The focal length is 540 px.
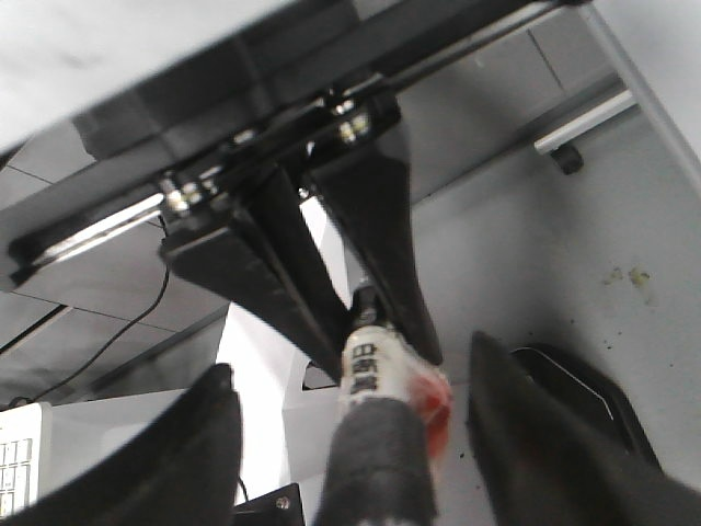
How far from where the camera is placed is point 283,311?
14.1 centimetres

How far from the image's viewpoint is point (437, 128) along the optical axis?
3.595 feet

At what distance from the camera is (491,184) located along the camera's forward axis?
129.4cm

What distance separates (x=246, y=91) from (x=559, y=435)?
7.7cm

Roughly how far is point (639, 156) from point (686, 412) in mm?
504

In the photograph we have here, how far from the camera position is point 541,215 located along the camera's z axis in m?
1.194

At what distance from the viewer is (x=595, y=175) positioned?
1148 mm

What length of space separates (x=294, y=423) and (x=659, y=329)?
748 mm

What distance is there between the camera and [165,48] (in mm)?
69

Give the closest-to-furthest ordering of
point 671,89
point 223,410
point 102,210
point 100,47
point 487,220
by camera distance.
point 100,47, point 223,410, point 102,210, point 671,89, point 487,220

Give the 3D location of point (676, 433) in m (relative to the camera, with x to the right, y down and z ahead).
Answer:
(0.544, 0.302, 0.898)

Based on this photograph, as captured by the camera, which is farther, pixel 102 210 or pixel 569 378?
pixel 569 378

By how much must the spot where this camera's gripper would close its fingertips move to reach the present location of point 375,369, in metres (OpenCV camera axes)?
(0.004, -0.003, 0.012)

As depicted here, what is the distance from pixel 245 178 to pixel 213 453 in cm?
6.2

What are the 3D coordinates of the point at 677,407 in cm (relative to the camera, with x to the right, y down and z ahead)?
(55.3, 26.2, 91.0)

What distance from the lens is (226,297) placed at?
0.137m

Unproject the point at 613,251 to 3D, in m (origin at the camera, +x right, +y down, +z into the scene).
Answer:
(0.526, 0.002, 1.071)

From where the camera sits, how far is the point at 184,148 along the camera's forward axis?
0.327 ft

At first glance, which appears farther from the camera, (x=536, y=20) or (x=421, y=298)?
(x=421, y=298)

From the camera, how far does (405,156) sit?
0.124 meters

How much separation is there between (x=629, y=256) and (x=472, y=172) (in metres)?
0.408

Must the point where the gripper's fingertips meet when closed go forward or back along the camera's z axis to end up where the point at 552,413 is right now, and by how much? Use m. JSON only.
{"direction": "back", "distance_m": 0.030}

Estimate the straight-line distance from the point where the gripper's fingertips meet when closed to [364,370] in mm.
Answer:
14

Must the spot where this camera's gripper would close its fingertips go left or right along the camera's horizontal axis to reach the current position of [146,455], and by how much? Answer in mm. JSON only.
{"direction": "left", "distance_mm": 32}

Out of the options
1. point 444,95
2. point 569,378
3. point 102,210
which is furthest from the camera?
point 444,95

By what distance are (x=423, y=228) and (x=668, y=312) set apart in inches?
22.64

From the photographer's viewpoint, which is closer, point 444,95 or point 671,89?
point 671,89
